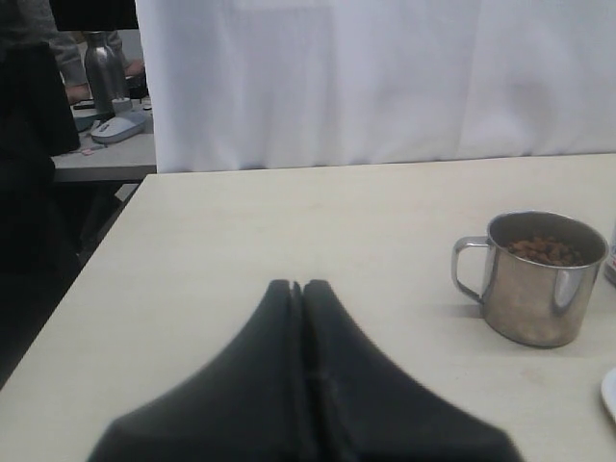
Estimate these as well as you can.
[request] Compute the norm of the vector from the point at (80, 411) to the filled mug at (539, 279).
[reply] 34.1 cm
[request] Range to the point at (97, 376)?
[reply] 37.0 cm
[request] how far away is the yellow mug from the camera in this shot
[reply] I don't see any yellow mug in this image.
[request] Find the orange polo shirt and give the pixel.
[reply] No orange polo shirt in view, so I can't say.
[request] Distance of the point at (236, 223) from the lens?
[reply] 56.9 cm
